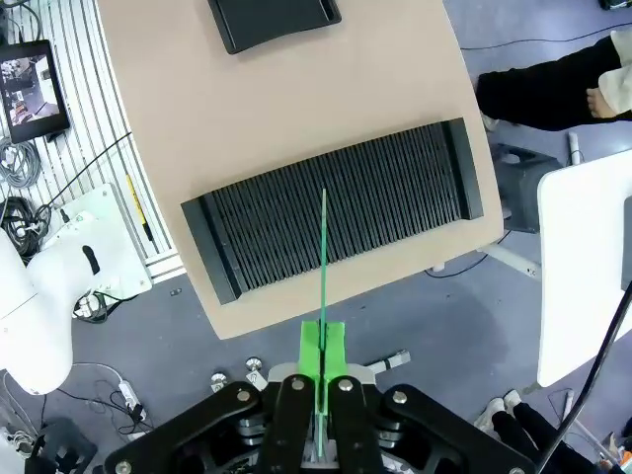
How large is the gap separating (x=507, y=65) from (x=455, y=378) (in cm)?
173.5

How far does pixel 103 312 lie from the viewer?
0.683 meters

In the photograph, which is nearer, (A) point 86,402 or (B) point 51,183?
(B) point 51,183

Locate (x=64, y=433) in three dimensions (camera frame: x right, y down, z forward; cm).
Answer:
(-158.2, 117.3, 159.1)

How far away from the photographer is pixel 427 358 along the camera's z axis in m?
1.769

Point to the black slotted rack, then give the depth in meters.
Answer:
[395,197], 0.584 meters

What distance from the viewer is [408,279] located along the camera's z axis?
1636 mm

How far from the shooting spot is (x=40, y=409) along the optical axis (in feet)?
5.267

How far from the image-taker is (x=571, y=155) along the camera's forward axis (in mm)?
1604

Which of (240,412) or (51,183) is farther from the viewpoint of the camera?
(51,183)

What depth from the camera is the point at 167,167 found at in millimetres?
544

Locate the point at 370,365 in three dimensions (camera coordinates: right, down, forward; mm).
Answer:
(274, 602, 1703)

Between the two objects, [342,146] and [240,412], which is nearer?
[240,412]

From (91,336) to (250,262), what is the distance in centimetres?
147.3

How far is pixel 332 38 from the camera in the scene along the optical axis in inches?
20.60

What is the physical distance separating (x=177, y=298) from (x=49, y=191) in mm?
957

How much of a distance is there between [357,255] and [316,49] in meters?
0.357

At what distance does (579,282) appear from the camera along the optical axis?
2.388 ft
